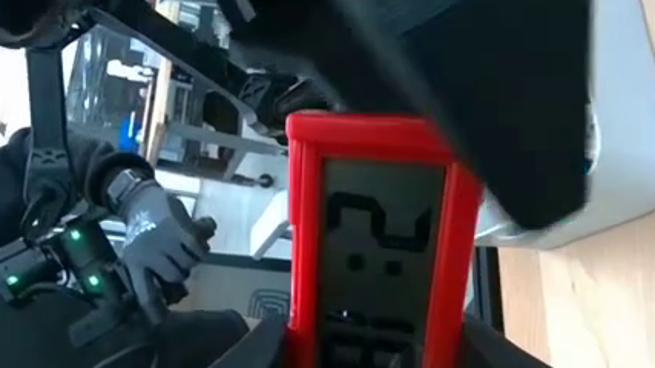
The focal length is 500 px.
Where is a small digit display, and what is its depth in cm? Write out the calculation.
Pixel: (382, 198)
Edges: (319, 269), (429, 278)
Span in pixels = √((429 - 319)² + (278 - 269)²) = 110 px
Real span ≈ 1.9 cm
Depth = focal length · real span / span in pixels = 500 · 1.9 / 110 = 8.6 cm
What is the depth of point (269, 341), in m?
0.09
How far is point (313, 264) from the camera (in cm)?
8.7
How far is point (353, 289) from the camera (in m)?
0.09
